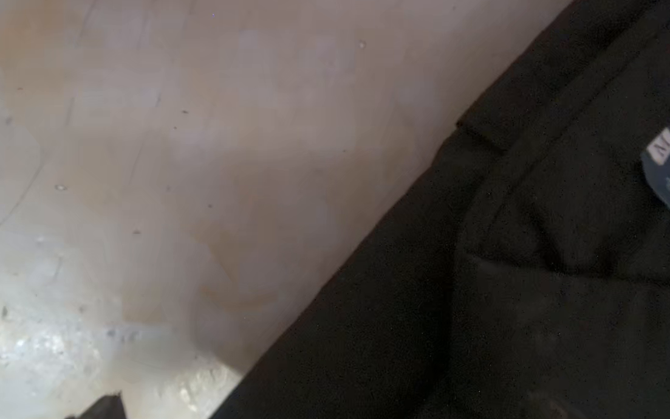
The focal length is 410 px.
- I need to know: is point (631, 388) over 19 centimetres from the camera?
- no
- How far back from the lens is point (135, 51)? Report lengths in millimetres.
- About 114 millimetres.
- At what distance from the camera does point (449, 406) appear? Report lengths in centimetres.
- Roughly 12.7 centimetres from the viewpoint.
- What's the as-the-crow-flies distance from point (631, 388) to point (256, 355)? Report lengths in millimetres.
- The distance is about 120 millimetres.
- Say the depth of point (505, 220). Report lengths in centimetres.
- Estimated at 12.2 centimetres.
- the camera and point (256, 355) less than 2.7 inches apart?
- no
